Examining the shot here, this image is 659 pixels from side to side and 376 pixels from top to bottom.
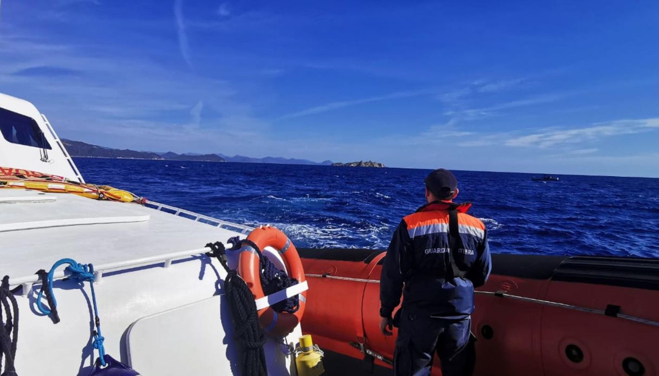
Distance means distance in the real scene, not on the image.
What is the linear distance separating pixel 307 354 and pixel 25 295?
188cm

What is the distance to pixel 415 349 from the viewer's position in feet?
8.14

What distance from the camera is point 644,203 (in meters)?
26.3

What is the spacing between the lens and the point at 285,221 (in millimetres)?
11992

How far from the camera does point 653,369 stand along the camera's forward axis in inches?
89.6

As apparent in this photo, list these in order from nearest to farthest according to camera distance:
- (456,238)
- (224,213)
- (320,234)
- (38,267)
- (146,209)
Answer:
(38,267) < (456,238) < (146,209) < (320,234) < (224,213)

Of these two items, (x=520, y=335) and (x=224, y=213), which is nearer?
(x=520, y=335)

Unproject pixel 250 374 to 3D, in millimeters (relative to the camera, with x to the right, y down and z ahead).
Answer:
(-504, 1187, 2455)

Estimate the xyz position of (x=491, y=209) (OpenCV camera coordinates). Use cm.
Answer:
(769, 101, 1822)

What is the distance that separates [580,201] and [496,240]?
1911cm

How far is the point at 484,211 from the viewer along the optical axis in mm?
17203

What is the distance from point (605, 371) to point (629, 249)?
1010 cm

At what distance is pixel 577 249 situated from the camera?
10.1m

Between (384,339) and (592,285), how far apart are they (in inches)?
66.7

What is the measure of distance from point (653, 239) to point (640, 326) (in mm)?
12690

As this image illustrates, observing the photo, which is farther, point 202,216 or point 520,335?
point 202,216

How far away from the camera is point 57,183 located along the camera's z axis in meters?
4.52

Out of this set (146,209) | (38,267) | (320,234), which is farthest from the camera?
(320,234)

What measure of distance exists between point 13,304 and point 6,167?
191 inches

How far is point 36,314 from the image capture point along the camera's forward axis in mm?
1796

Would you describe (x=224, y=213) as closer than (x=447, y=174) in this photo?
No

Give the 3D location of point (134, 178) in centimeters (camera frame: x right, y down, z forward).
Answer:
(-1312, -64, 2583)

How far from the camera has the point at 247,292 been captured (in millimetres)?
2600
